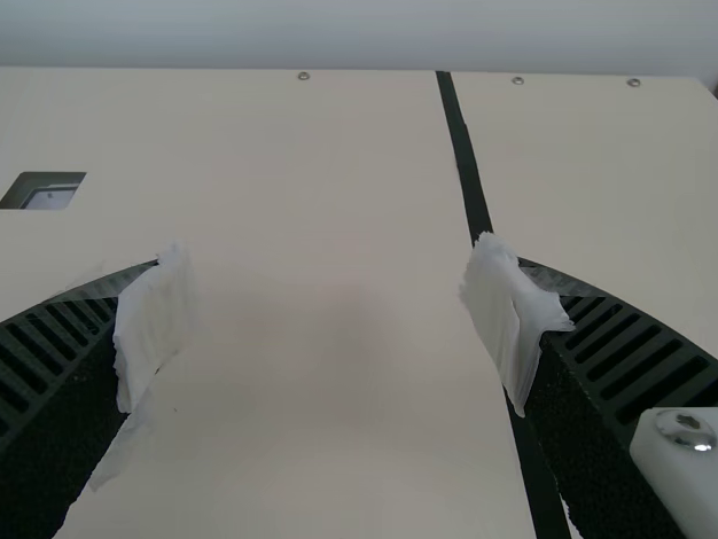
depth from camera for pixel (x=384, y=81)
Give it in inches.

20.8

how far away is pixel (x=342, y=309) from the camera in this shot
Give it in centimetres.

32.8

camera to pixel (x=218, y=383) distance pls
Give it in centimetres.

29.2

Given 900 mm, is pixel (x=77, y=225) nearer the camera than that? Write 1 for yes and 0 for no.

1

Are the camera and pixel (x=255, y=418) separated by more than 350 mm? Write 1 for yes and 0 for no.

0

